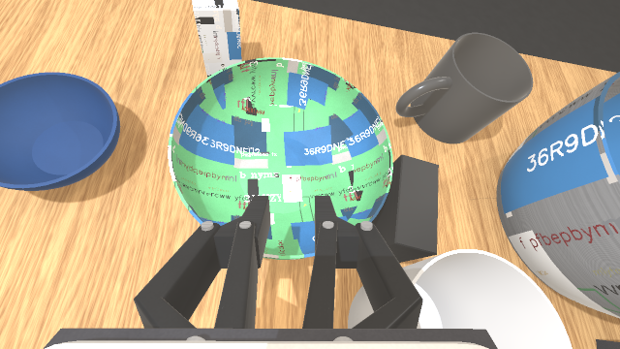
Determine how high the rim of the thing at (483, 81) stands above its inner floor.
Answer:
3 inches.
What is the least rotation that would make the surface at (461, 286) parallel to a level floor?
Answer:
86°.
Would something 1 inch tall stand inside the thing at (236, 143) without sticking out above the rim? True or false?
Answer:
True.
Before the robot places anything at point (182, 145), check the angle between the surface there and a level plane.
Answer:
75°.
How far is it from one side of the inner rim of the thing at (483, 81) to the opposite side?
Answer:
3 inches.
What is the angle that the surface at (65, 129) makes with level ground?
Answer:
0°.
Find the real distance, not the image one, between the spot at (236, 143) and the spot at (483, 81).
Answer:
10 inches.
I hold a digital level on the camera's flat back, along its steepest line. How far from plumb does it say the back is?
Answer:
65°.
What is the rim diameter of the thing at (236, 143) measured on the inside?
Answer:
6 inches.
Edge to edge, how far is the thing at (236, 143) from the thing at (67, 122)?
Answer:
2 inches.
